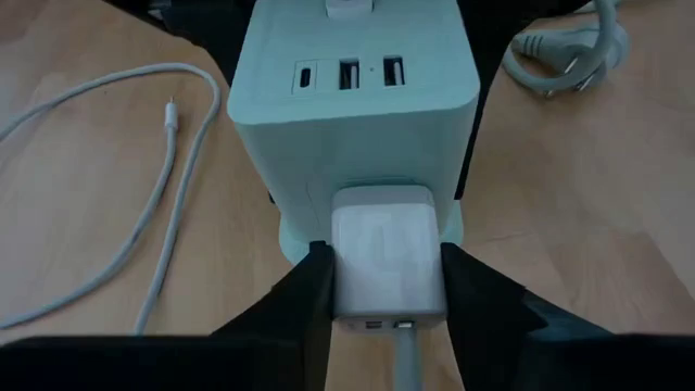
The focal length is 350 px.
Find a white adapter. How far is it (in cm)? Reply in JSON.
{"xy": [389, 277], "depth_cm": 10.4}
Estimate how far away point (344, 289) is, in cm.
10.4
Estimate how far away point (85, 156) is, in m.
0.21
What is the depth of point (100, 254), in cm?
16.9
